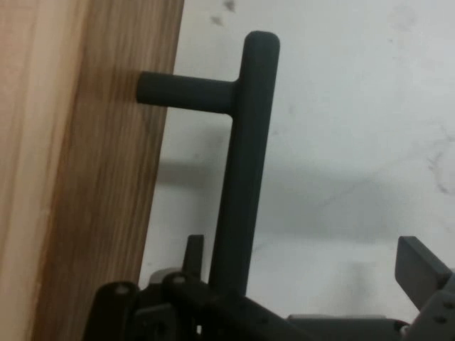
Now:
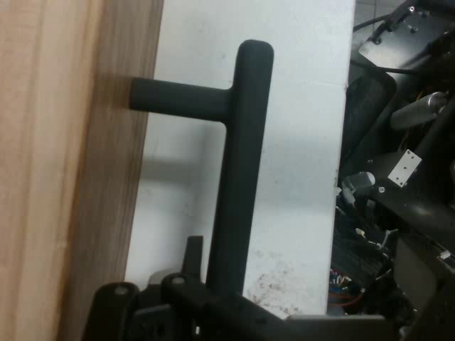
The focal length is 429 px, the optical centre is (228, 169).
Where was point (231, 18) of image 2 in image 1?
out of view
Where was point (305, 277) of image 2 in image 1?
out of view
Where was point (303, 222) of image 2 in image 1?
out of view
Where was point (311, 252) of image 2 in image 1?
out of view
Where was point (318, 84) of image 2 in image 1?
out of view
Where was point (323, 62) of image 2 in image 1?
out of view
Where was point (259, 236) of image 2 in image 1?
out of view
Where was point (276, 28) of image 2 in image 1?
out of view
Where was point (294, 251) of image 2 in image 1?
out of view
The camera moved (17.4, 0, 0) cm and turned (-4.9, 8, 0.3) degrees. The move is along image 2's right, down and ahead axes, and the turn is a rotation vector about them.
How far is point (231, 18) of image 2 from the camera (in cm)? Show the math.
Match in image 1: out of view, so can't triangulate
Estimated depth ≈ 25.5 cm
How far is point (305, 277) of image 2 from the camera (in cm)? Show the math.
Match in image 1: out of view, so can't triangulate
Estimated depth ≈ 25.2 cm
